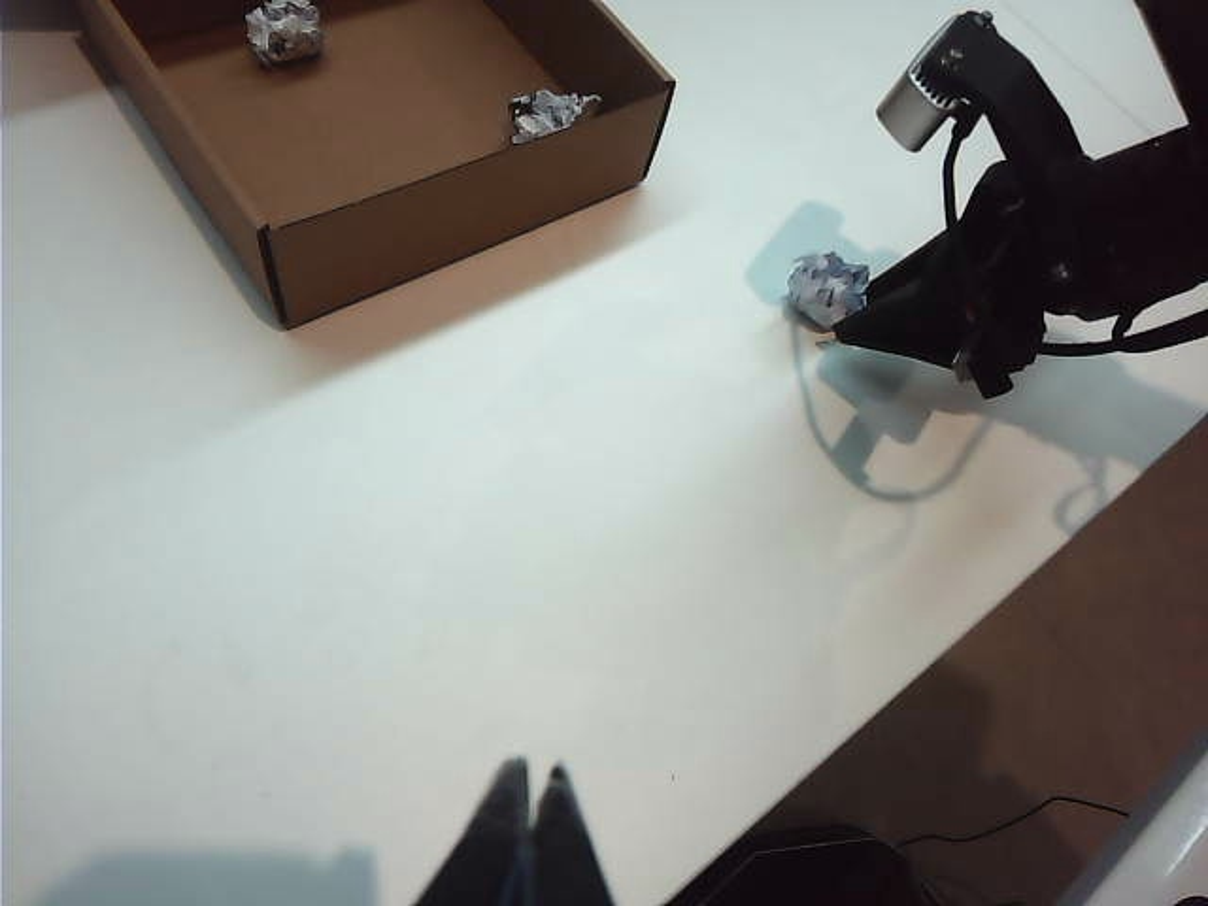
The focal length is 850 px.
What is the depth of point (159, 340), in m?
0.36
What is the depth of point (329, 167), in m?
0.42
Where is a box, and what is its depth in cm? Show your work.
Position in the image: (359, 168)
Edge pixels: (176, 163), (650, 163)
Span in the image = 650 - 176 = 474 px
Real span ~ 22.2 cm
Distance = focal length * real span / span in the image = 850 * 22.2 / 474 = 39.8 cm
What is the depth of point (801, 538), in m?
0.38
